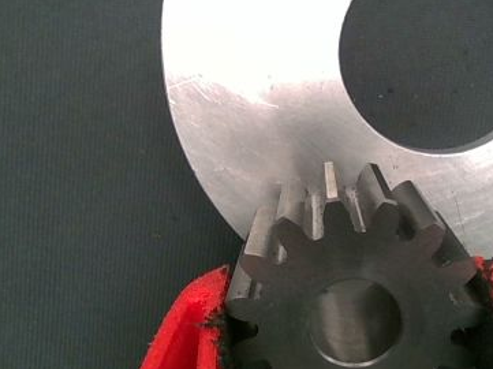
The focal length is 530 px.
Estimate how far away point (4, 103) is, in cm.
13.5
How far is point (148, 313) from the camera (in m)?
0.147
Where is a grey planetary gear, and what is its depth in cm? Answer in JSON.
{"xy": [350, 280], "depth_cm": 9.0}
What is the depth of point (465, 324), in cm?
8.4
